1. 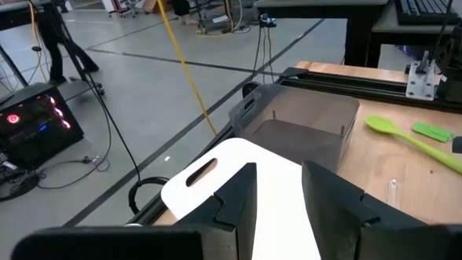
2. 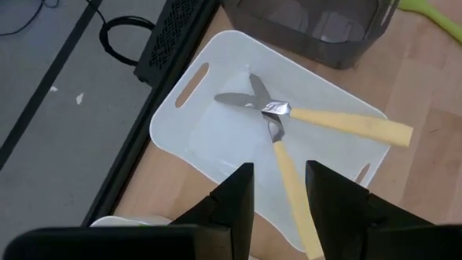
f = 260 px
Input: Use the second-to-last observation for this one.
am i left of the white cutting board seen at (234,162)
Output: nope
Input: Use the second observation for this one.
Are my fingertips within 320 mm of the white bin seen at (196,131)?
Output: yep
